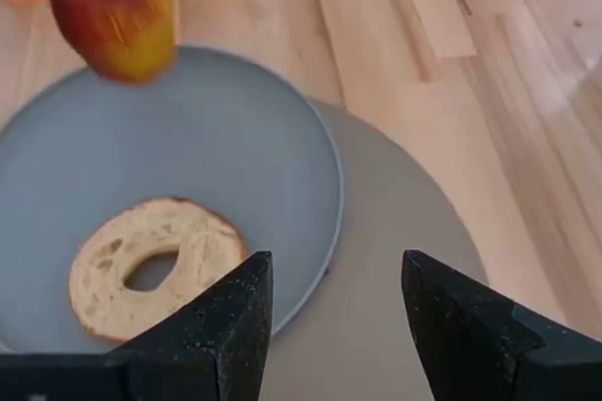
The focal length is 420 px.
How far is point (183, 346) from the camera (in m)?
0.06
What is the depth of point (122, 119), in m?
0.33
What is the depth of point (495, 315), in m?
0.07
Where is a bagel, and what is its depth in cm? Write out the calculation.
Position in the image: (165, 226)
Opposite edges: (74, 311), (218, 215)
Size in pixels = √((218 - 74)² + (311 - 215)²) = 173 px
Real size ≈ 10.3 cm
Depth = focal length × real size / size in pixels = 420 × 10.3 / 173 = 25.0 cm
